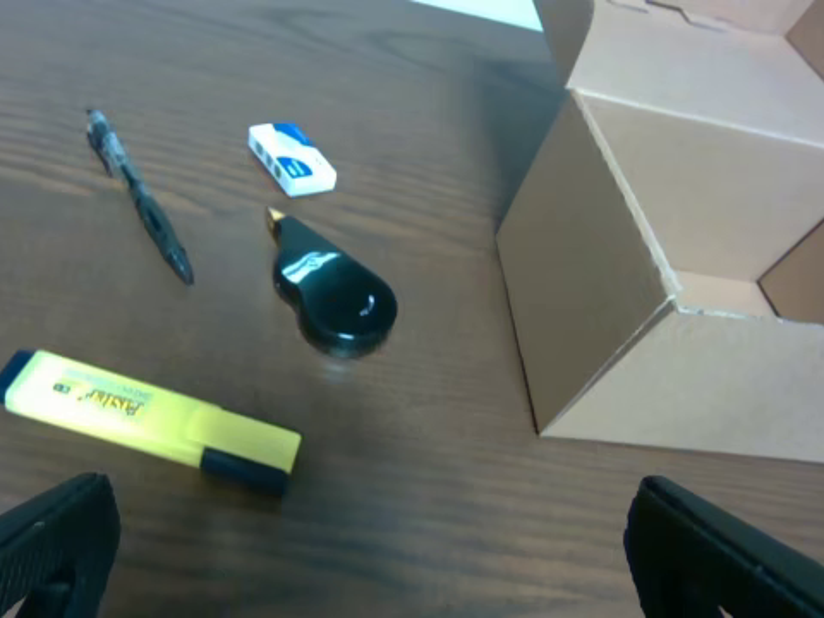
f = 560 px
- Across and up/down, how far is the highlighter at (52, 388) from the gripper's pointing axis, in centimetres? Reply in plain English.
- In the gripper frame, pointing the fingers straight at the highlighter at (52, 388) calls for a shift of 11.7 centimetres to the left and 4.5 centimetres down.
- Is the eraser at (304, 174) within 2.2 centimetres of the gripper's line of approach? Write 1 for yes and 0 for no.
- 0
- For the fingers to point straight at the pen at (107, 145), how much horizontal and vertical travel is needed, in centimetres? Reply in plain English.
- About 14.3 centimetres to the left and 2.0 centimetres up.
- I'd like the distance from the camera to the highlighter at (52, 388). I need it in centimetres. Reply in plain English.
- I'd say 20.6 centimetres.
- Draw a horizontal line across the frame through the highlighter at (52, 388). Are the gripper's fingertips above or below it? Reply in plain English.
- The gripper's fingertips appear below the highlighter at (52, 388) in the frame.
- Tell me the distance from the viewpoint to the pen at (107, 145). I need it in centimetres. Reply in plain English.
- 30.3 centimetres from the camera.
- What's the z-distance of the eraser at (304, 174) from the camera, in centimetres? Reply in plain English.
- Looks like 31.3 centimetres.
